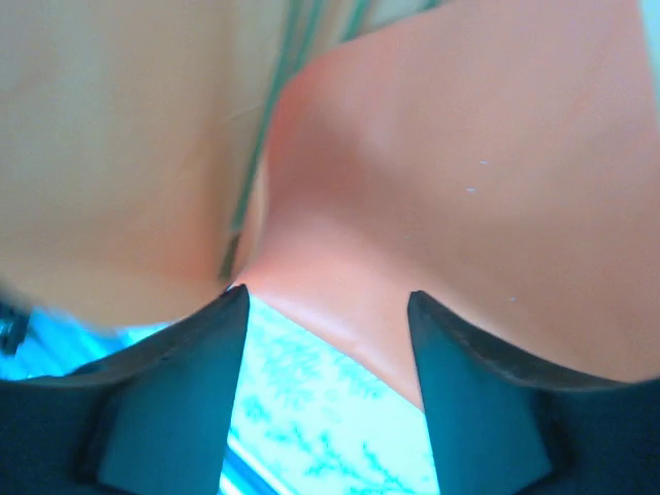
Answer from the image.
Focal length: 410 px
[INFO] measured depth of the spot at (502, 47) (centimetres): 17
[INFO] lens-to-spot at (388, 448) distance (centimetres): 21
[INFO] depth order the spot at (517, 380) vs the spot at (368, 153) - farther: spot at (368, 153)
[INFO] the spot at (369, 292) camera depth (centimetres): 20
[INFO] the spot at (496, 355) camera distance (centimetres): 9
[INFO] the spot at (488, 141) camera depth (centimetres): 17
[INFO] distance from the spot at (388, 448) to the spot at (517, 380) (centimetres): 16
